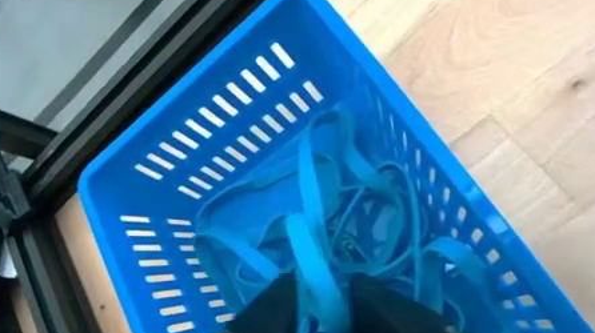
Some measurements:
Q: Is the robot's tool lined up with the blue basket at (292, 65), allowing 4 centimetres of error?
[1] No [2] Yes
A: [1] No
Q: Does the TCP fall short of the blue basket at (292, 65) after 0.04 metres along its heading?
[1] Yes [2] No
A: [1] Yes
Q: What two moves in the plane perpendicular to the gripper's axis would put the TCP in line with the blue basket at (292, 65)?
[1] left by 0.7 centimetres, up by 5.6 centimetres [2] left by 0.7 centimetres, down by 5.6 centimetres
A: [1] left by 0.7 centimetres, up by 5.6 centimetres
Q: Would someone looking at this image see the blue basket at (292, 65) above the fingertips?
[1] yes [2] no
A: [1] yes
